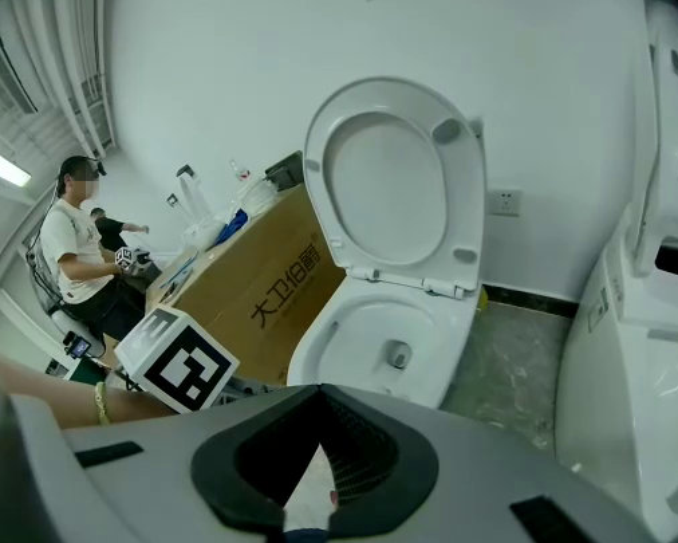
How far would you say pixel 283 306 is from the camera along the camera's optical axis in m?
0.66

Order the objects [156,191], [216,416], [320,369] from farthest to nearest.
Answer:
[156,191] → [320,369] → [216,416]

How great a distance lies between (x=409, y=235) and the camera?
390mm

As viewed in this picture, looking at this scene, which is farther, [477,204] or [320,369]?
[320,369]

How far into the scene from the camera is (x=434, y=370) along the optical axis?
1.097 ft

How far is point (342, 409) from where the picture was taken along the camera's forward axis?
0.08m

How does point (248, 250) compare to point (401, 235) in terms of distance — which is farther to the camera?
point (248, 250)

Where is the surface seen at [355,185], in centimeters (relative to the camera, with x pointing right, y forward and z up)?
(3.5, 39.7, 17.3)

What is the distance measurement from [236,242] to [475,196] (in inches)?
21.58

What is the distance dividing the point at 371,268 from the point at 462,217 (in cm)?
26.7

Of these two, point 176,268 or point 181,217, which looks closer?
point 176,268

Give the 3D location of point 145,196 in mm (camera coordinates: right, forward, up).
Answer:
(-2938, 2265, 1227)

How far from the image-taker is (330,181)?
42.1 centimetres

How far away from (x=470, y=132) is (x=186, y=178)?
1.37m

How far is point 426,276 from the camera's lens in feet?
1.41

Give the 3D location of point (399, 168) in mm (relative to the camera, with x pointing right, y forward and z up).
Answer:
(104, 323, 174)

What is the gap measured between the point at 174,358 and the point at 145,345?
0.088 ft

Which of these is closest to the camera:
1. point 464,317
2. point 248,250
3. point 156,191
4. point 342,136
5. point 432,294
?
point 342,136

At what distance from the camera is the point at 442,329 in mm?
386

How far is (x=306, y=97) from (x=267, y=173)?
13.56 inches

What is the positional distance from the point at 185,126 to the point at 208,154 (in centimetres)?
27.1

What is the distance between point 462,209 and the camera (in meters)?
0.29

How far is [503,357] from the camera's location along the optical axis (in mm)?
584
